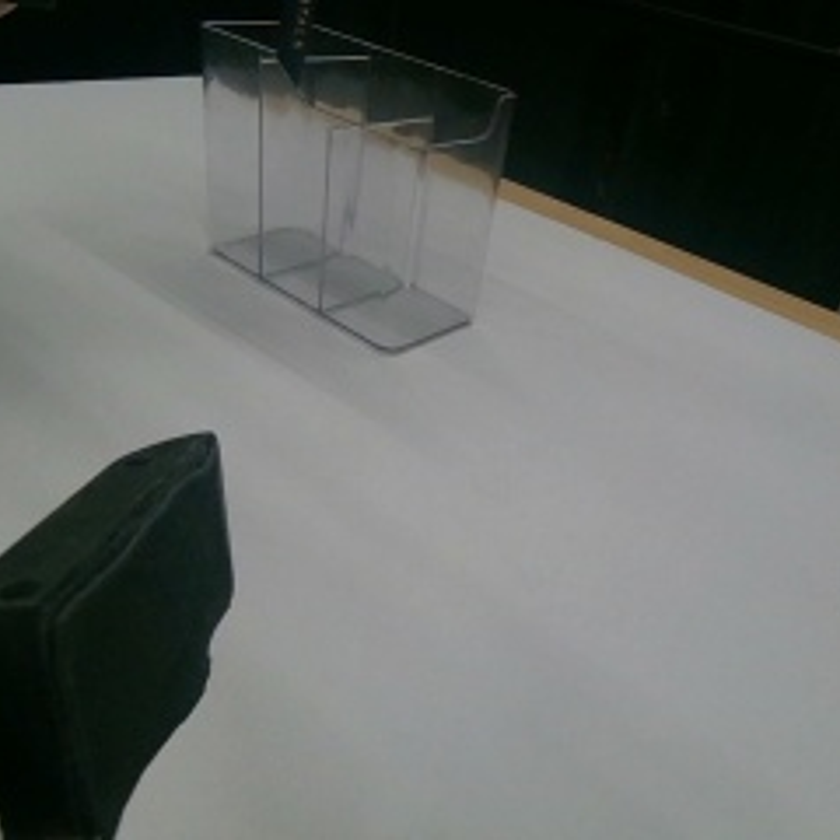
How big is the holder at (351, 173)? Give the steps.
Actual span ~ 12.1 cm
Edges: (314, 310), (363, 44)
Apparent span = sqrt((363 - 314)**2 + (310 - 44)**2) = 270 px
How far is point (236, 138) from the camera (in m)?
0.322
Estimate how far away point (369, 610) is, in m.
0.203
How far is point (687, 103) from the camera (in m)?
1.496
